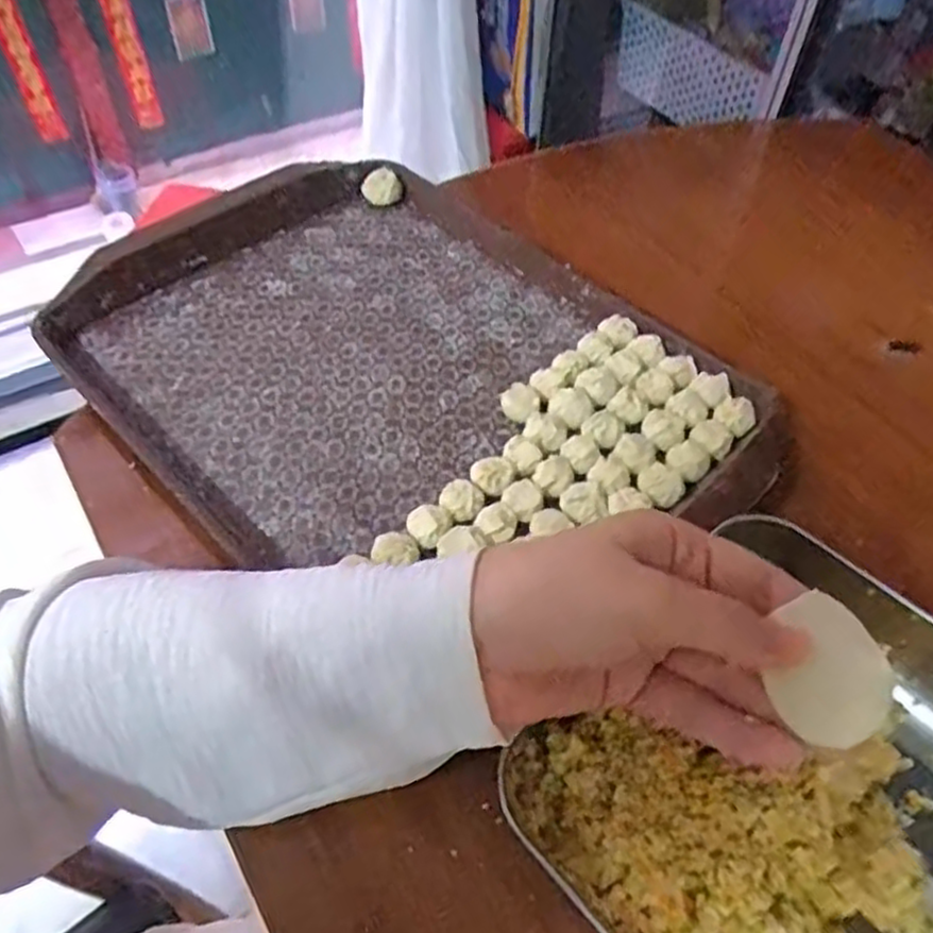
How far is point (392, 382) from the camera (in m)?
0.447
